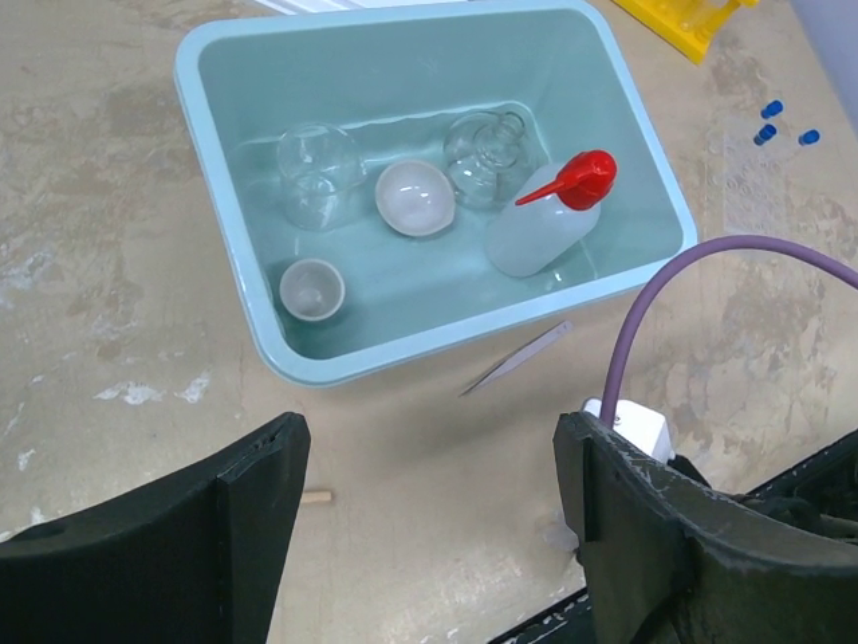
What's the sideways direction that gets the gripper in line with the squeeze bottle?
right

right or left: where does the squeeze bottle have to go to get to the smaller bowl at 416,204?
left

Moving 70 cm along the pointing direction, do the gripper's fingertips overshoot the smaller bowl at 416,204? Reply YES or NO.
YES

